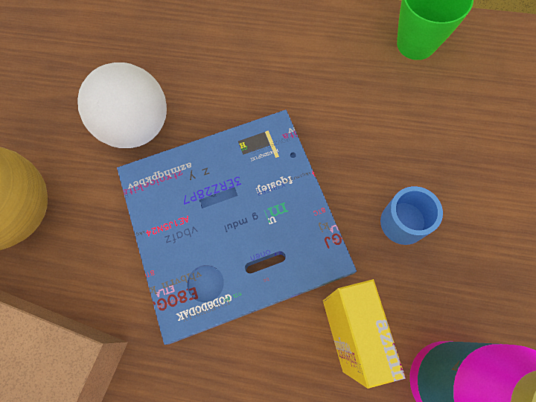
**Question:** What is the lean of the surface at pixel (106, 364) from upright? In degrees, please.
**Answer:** 0

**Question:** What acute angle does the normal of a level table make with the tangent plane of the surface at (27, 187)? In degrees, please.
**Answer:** 16

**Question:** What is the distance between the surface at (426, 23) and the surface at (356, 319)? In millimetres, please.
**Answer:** 202

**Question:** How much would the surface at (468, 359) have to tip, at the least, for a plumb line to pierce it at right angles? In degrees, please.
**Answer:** 90

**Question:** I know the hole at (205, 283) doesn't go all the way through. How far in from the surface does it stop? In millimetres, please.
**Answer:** 4

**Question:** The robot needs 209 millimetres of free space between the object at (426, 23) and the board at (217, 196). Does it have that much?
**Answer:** no

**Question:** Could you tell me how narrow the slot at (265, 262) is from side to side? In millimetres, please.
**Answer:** 7

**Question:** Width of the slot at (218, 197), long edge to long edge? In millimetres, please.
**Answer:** 7

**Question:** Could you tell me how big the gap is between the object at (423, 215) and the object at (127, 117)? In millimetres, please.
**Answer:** 160

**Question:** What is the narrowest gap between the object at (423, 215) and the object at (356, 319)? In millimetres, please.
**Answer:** 46

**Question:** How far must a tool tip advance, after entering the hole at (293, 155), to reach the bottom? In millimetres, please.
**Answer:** 3

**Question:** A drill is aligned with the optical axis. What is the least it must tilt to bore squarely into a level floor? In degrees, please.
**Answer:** 18

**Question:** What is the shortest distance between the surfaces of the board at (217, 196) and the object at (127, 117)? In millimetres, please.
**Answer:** 9

